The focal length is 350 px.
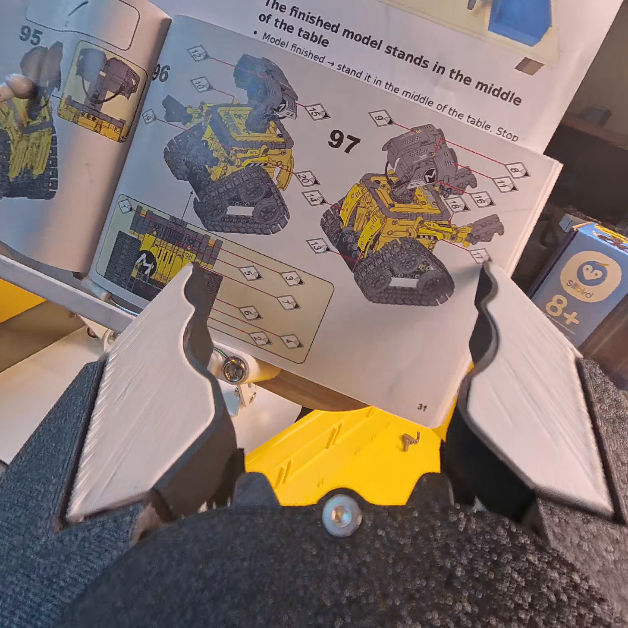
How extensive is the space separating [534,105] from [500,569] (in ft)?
0.513

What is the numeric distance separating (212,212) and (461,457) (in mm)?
135

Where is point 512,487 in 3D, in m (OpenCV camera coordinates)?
(0.036, 0.030, 0.061)

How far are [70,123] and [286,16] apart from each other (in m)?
0.108

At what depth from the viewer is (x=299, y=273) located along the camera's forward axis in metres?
0.151

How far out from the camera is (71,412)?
0.078 metres

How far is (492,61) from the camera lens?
0.419 ft

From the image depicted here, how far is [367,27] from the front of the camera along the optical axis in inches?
5.39

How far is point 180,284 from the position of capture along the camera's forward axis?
0.116 m

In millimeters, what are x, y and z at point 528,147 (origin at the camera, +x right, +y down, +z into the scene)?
(87, -68, 129)

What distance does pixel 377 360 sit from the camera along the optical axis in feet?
0.497

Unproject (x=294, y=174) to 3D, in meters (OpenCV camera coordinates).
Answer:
(-0.008, -0.060, 0.147)

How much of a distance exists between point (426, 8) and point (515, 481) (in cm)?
17.1

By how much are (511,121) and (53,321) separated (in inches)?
16.43

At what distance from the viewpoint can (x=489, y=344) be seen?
0.092 m

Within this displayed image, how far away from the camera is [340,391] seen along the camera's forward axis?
0.156 m

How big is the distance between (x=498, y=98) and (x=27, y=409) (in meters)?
0.372

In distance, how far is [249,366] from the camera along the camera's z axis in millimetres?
158
